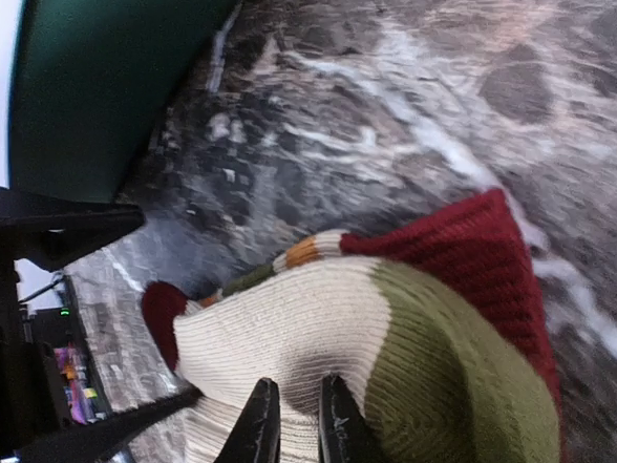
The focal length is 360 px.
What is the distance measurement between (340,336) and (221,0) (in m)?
0.129

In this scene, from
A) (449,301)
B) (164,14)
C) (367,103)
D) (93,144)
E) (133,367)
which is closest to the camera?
(449,301)

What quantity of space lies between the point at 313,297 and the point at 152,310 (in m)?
0.098

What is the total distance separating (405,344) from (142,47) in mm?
145

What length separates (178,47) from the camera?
135 mm

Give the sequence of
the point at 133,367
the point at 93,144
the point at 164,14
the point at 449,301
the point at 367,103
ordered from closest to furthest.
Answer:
the point at 449,301 → the point at 367,103 → the point at 164,14 → the point at 93,144 → the point at 133,367

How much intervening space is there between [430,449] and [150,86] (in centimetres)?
17.7

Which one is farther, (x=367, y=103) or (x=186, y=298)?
(x=186, y=298)

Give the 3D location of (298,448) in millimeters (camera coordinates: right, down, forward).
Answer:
(-3, 66, 95)

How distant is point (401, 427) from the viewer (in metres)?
0.068

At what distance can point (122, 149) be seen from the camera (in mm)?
189

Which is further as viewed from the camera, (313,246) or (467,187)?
(313,246)

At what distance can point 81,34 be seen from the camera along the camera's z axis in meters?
0.102

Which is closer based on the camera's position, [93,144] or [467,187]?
[467,187]

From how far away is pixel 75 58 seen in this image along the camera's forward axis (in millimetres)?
111

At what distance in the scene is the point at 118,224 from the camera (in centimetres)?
15.8

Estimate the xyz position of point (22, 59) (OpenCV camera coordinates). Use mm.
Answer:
(-109, -66, 96)

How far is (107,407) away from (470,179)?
1.498 ft

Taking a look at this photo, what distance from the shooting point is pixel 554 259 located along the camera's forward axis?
0.189ft

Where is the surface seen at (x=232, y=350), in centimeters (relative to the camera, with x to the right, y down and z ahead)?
(-2.4, 3.8, 10.9)

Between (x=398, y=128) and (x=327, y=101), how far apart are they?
2.5cm

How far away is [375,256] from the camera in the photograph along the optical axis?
0.084m

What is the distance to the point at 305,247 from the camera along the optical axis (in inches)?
3.93
